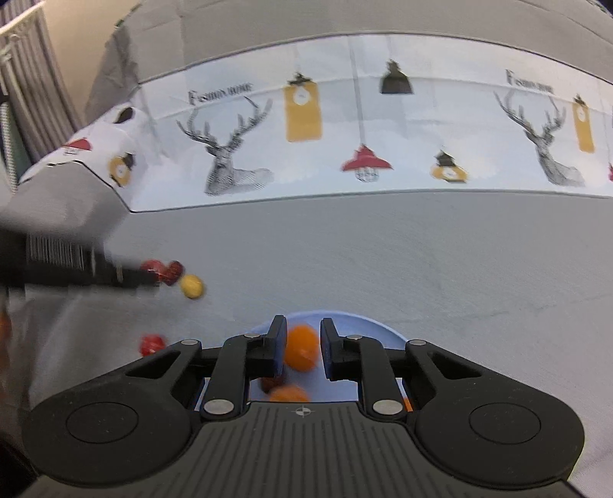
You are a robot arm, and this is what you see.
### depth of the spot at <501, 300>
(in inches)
9.9in.

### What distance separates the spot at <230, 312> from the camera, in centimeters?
30.2cm.

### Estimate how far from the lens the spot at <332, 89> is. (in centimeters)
43.4cm.

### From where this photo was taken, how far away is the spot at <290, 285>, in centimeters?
31.6cm.

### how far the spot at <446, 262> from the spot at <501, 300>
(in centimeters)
7.8cm.

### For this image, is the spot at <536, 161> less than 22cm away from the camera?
Nope.

